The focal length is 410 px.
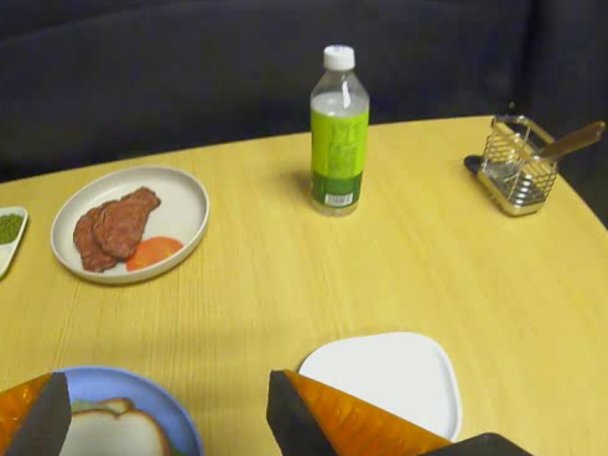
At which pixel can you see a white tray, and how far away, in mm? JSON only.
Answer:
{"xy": [389, 382], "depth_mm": 316}

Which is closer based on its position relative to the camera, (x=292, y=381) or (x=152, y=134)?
(x=292, y=381)

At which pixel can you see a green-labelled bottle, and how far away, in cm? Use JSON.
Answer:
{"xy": [338, 133], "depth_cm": 39.7}

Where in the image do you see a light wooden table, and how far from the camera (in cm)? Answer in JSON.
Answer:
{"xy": [482, 307], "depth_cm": 38.1}

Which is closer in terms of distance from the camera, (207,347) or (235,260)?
(207,347)

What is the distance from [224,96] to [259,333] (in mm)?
439

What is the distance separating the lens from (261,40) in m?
0.56

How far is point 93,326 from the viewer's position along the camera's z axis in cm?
35.2

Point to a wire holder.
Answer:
(516,164)

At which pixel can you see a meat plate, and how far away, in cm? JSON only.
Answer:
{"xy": [172, 214], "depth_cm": 48.3}

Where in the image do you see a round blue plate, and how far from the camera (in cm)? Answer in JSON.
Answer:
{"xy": [180, 440], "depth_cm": 25.7}

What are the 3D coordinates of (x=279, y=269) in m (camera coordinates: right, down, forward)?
(-0.025, 0.050, 0.426)

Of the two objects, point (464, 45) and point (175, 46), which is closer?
point (175, 46)

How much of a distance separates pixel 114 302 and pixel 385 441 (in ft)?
1.17

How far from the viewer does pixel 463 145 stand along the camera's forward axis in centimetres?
61.1

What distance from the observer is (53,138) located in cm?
55.9

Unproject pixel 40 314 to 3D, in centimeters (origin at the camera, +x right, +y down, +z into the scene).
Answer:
(-27.3, 11.0, 35.6)

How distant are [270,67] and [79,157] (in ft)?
1.20

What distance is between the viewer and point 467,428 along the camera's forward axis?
280 mm

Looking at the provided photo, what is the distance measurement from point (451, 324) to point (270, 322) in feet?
0.58

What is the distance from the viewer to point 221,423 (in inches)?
11.27

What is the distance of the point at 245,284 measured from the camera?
0.41 m

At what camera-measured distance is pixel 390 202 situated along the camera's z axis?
0.51 meters
